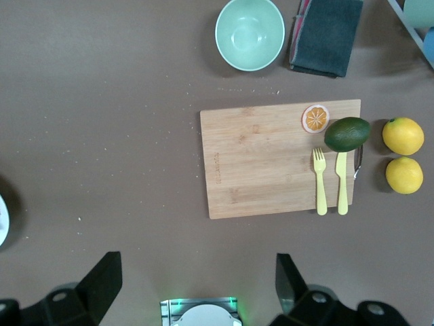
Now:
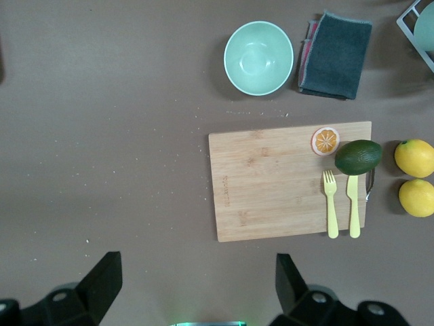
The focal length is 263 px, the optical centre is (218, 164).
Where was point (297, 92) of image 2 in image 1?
[288, 69]
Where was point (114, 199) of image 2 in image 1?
[106, 176]
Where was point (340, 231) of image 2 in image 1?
[329, 208]
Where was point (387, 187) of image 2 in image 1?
[375, 165]
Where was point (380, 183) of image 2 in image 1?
[368, 161]
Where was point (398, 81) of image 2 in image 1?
[387, 59]
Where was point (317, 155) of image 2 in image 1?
[307, 133]
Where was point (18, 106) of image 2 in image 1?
[5, 81]
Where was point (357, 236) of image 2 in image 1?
[345, 213]
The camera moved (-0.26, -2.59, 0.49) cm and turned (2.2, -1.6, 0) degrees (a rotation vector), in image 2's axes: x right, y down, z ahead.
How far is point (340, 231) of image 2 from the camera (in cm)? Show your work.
In image 1: (329, 208)
Lens distortion: small
Corrected for the turn = (329, 208) rotated by (-2.2, 1.6, 0) degrees = (339, 219)
Parallax in y = 219 - 231 = -12 px
Pixels from centre = 219 - 164 = 55 px
Depth = (focal length × move down - pixels from centre × move ahead) / parallax = (263 × (-2.59) - 55 × 0.49) / (-12) = (-681.17 - 26.95) / (-12) = -708.12 / (-12) = 59.0 cm
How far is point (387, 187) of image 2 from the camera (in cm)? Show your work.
In image 1: (375, 165)
Lens distortion: small
Corrected for the turn = (375, 165) rotated by (-2.2, 1.6, 0) degrees = (385, 175)
Parallax in y = 175 - 187 = -12 px
Pixels from centre = 175 - 164 = 11 px
Depth = (focal length × move down - pixels from centre × move ahead) / parallax = (263 × (-2.59) - 11 × 0.49) / (-12) = (-681.17 - 5.39) / (-12) = -686.56 / (-12) = 57.2 cm
